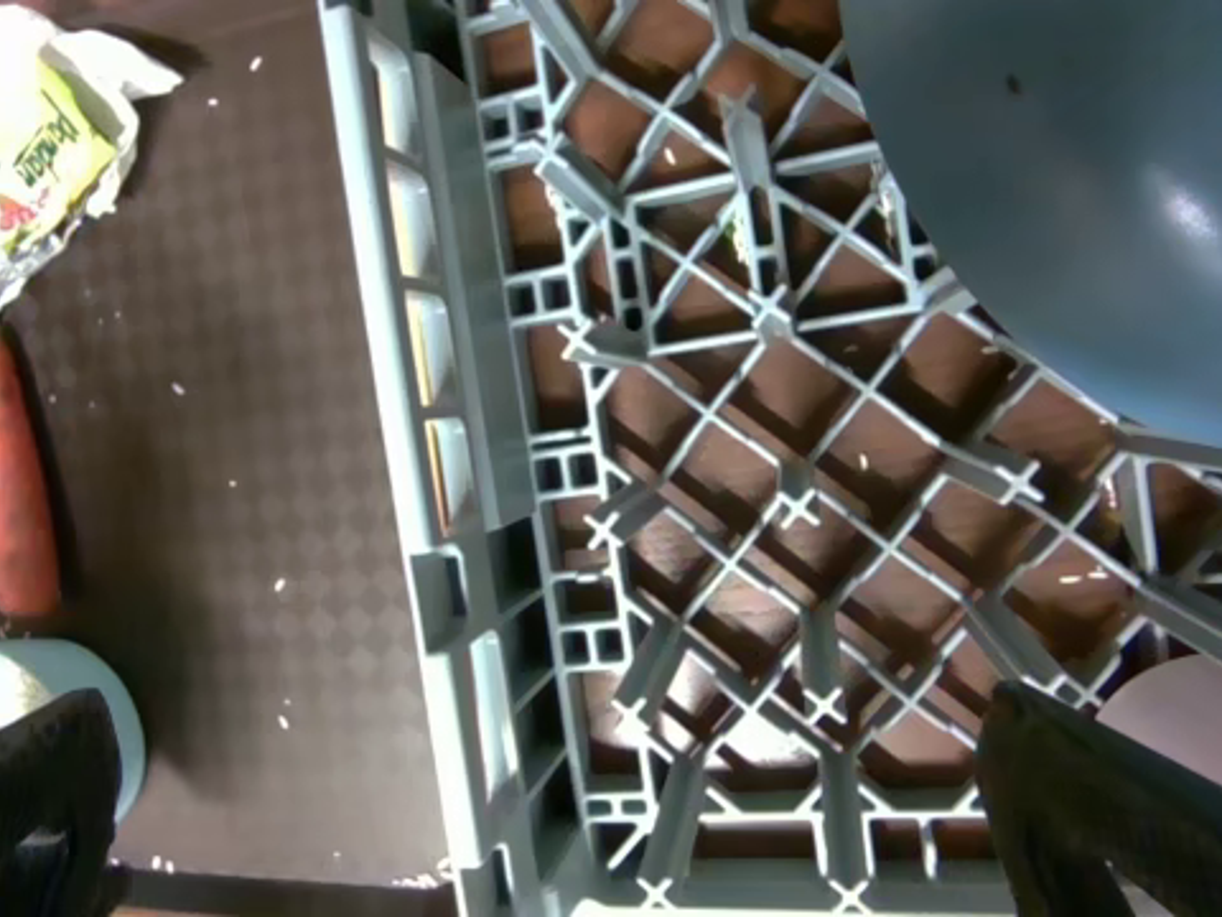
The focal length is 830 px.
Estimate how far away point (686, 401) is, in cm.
30.9
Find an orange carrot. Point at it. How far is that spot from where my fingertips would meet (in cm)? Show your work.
Where the fingertips would meet: pixel (555, 758), depth: about 9.5 cm
Orange carrot: pixel (19, 538), depth: about 37.8 cm
Ahead = object depth - fingertip depth = 37.8 - 9.5 = 28.3 cm
Right of the fingertips: about -24.8 cm
Down from the fingertips: about 0.4 cm
Total distance = sqrt(ahead^2 + right^2 + down^2) = sqrt(28.3^2 + (-24.8)^2 + 0.4^2) = 37.6 cm
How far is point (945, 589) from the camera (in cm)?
27.9
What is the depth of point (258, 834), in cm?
38.1
